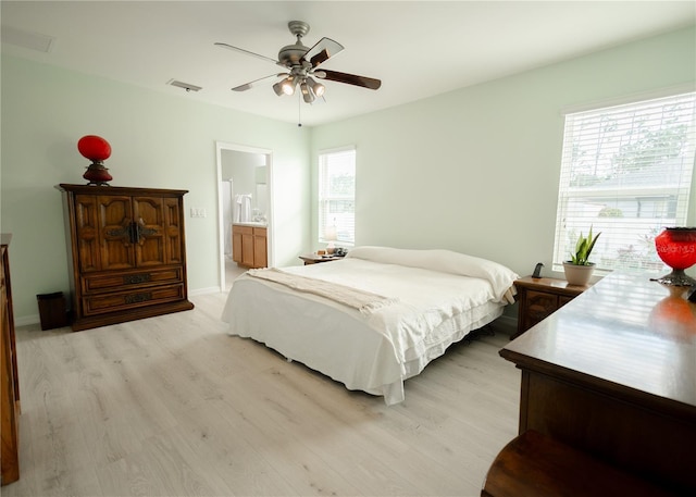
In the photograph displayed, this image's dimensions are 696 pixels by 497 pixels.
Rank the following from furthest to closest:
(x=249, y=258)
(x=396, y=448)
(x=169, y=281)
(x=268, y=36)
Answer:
(x=249, y=258), (x=169, y=281), (x=268, y=36), (x=396, y=448)

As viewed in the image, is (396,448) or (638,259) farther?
(638,259)

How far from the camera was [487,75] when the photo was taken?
3324 mm

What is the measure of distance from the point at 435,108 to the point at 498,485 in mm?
3830

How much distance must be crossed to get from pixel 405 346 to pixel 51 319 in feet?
11.3

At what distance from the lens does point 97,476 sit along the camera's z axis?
1525 mm

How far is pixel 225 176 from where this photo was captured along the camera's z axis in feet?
23.8

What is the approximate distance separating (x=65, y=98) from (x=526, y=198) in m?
4.70

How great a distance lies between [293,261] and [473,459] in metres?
4.30

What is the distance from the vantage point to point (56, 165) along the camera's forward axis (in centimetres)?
338

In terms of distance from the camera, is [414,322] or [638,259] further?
[638,259]

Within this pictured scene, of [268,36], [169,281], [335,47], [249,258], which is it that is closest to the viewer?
[335,47]

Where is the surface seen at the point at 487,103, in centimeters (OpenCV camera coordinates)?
(145, -150, 346)

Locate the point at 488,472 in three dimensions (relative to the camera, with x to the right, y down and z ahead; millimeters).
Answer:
(359, 571, 853)

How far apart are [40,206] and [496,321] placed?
476cm

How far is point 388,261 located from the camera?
12.9 feet

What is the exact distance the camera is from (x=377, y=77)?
3.41 m

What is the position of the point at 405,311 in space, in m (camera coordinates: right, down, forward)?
(0.37, 0.41, 2.19)

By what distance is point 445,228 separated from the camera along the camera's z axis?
3.91m

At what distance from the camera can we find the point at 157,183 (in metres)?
4.02

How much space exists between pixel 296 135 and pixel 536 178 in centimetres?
357

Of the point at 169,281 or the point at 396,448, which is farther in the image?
the point at 169,281

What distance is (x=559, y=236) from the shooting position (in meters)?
3.12
